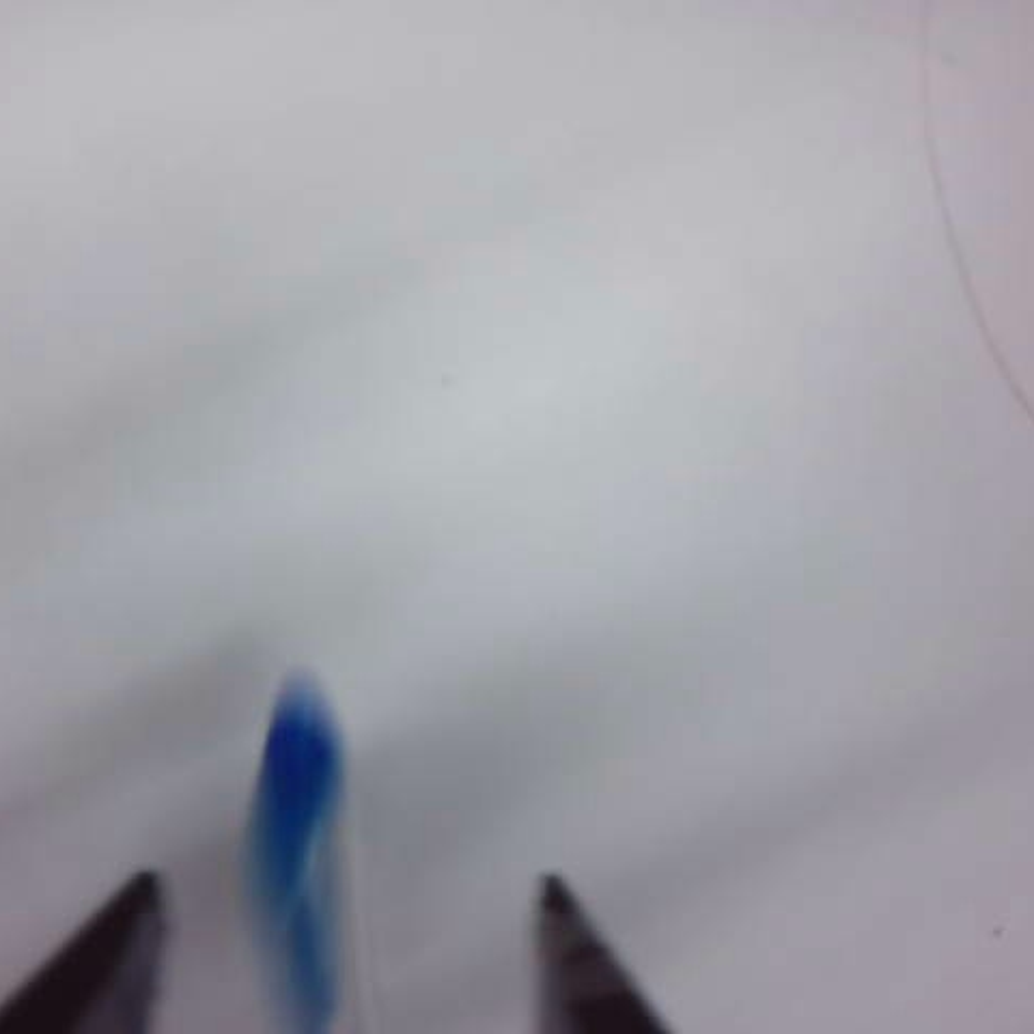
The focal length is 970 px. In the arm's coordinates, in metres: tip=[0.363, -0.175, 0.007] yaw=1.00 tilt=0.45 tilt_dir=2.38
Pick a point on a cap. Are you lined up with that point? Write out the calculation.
Cap: pixel (300, 828)
Where the gripper would land: (348, 741)
Gap right in the picture: about -0.007 m
Gap up in the picture: about -0.014 m
Picture right, in the arm's axes = (cos(yaw), sin(yaw)) = (cos(1.00), sin(1.00)) = (0.540, 0.841)
Picture up, in the arm's axes = (-sin(yaw), cos(yaw)) = (-0.841, 0.540)
Move = gap right * picture right + gap up * picture up = -0.007 * (0.540, 0.841) + (-0.014) * (-0.841, 0.540) = (0.008, -0.013) m
New position = tip + move = (0.363, -0.175) + (0.008, -0.013) = (0.371, -0.188) m
Distance to move = sqrt(0.008^2 + (-0.013)^2) = 0.015 m
Lined up (within 0.02 m)? 0.015 < 0.02, so yes
